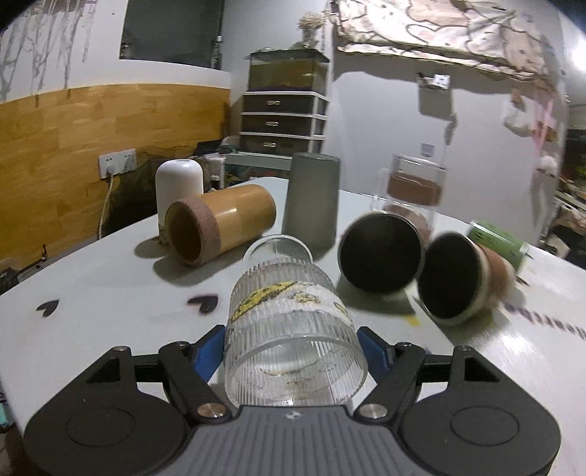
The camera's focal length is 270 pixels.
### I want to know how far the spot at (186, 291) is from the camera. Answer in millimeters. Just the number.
245

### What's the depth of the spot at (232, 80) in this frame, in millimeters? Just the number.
1186

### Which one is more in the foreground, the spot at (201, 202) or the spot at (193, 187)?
spot at (201, 202)

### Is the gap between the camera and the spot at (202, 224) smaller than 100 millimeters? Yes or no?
no

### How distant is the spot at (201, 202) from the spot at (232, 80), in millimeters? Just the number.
1335

